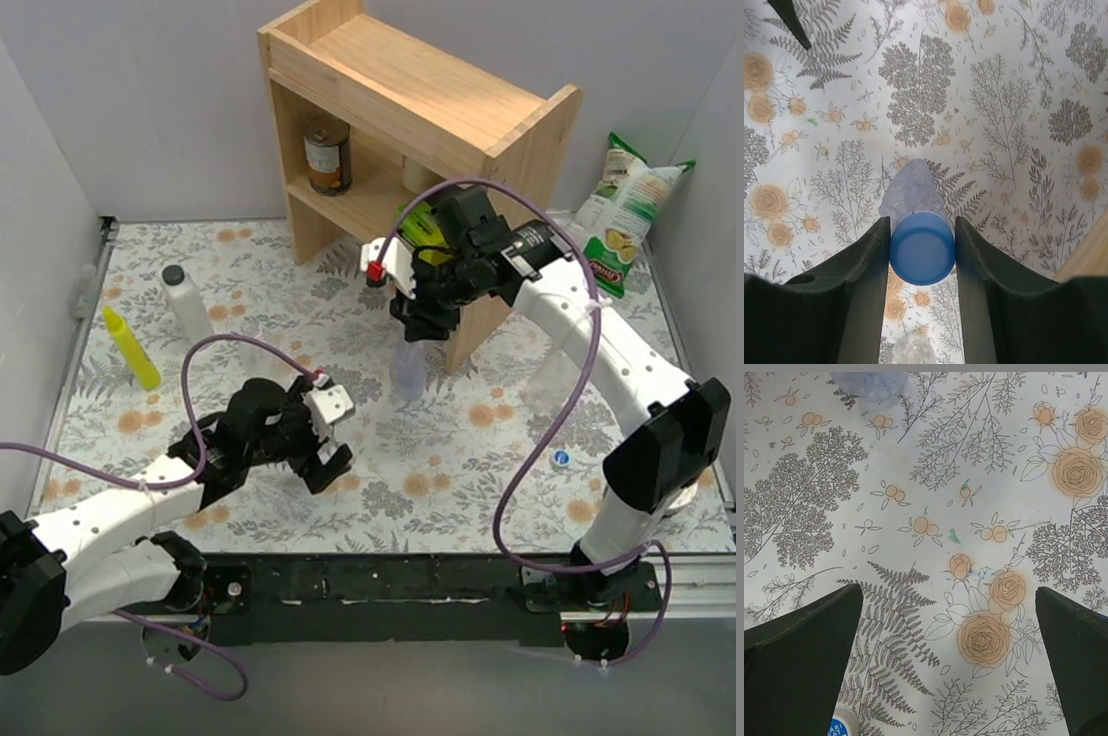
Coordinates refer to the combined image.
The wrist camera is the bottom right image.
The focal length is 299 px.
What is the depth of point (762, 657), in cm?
7.4
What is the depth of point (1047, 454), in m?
0.233
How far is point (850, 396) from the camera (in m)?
0.246
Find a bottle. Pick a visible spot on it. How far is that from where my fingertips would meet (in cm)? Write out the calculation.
Where the fingertips would meet: at (947, 592), depth ~ 14.9 cm
Bottle: at (869, 383), depth ~ 24.7 cm
Forward = object depth - fingertip depth = 24.7 - 14.9 = 9.8 cm
Right of the fingertips ~ -6.6 cm
Down from the fingertips ~ -16.3 cm
Total distance = sqrt(forward**2 + right**2 + down**2) = sqrt(9.8**2 + (-6.6)**2 + (-16.3)**2) = 20.1 cm
